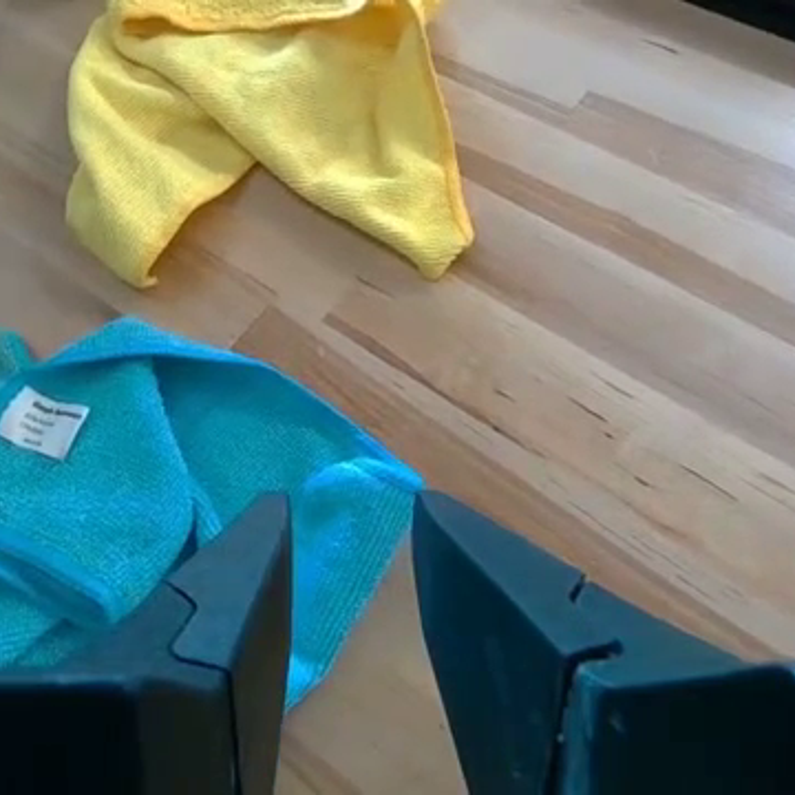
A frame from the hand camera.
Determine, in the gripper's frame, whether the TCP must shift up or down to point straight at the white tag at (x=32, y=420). down
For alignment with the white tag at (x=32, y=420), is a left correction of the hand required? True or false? True.
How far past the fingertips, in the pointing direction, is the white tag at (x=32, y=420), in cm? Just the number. 13.9
